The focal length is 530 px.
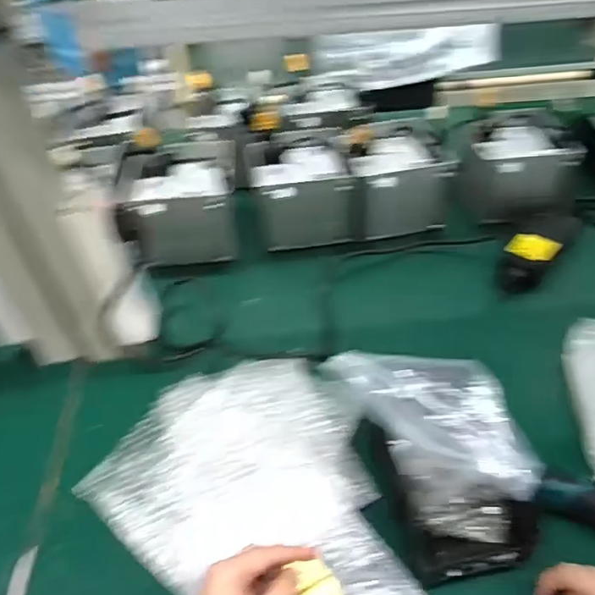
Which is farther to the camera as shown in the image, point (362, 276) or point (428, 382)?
point (362, 276)

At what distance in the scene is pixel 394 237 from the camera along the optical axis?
2.488 ft

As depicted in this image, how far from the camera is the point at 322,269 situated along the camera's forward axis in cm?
77.2

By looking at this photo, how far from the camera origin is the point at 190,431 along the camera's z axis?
20.83 inches

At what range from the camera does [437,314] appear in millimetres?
699

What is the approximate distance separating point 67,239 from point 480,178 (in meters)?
0.596

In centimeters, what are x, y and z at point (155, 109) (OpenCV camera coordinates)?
(-21.2, -28.0, 85.4)

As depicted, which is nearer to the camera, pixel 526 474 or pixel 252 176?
pixel 526 474

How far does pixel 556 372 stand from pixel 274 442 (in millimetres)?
305

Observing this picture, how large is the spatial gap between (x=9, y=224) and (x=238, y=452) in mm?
297

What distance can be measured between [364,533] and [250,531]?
0.322 ft

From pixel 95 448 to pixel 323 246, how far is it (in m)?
0.400

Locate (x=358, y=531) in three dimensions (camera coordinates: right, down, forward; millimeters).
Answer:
(52, 197, 430)

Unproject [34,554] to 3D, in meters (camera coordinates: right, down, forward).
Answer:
(-0.230, 0.228, 0.464)

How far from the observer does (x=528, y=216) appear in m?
0.802

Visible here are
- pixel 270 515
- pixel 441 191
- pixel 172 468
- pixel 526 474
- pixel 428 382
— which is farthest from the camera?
pixel 441 191

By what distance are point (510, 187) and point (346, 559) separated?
1.988 ft

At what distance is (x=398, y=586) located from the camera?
0.408 meters

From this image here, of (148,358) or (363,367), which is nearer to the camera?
(363,367)

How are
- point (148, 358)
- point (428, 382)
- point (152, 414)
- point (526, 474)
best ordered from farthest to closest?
point (148, 358) → point (152, 414) → point (428, 382) → point (526, 474)

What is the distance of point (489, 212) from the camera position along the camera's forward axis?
827 mm

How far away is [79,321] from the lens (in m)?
0.586

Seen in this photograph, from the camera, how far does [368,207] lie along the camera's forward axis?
757 mm
